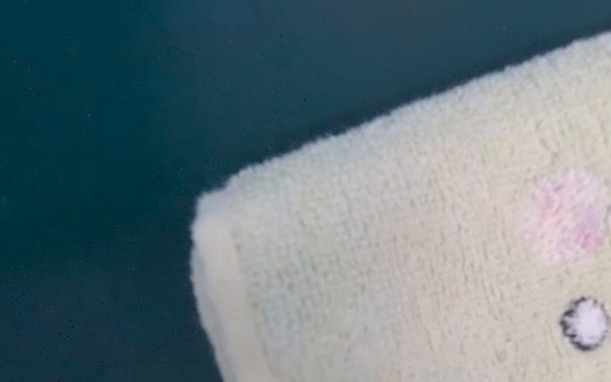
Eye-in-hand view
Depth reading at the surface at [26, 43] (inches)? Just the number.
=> 6
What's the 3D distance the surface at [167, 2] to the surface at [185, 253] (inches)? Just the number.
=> 2
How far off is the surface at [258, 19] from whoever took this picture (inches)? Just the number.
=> 5
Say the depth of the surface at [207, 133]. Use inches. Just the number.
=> 5
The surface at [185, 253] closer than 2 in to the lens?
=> No
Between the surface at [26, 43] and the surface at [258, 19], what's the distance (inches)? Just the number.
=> 2
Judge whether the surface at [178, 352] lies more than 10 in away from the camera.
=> No
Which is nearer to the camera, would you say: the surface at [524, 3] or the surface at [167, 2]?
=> surface at [524, 3]
